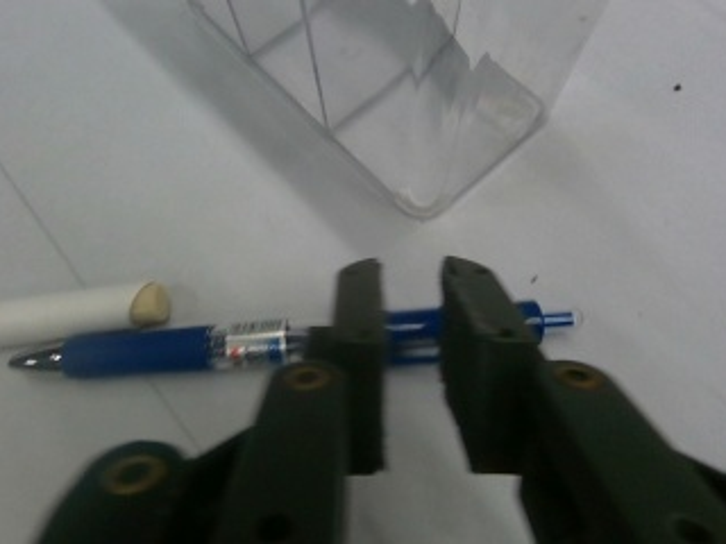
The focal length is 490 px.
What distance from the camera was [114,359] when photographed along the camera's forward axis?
124 millimetres

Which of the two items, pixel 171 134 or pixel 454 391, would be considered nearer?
pixel 454 391

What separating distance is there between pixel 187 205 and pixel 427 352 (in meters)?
0.084

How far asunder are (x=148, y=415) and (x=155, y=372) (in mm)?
11

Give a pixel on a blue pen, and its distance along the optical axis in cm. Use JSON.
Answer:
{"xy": [230, 341], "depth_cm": 12.5}

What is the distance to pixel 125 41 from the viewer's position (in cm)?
17.1

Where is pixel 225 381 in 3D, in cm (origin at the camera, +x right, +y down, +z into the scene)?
(-3.6, 2.9, 13.0)

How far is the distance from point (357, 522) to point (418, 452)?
2.2 centimetres

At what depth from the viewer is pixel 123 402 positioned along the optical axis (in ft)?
0.425

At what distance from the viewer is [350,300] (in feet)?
0.290

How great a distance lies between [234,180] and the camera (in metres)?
0.151

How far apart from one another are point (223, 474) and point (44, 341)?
0.097 metres

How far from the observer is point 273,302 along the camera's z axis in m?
0.137

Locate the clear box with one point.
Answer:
(420, 103)

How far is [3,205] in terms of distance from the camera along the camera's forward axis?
15.1cm

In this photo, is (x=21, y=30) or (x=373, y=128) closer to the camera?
(x=373, y=128)

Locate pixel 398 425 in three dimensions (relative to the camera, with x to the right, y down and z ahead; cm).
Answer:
(0.9, 3.9, 12.5)

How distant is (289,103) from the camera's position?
159 mm
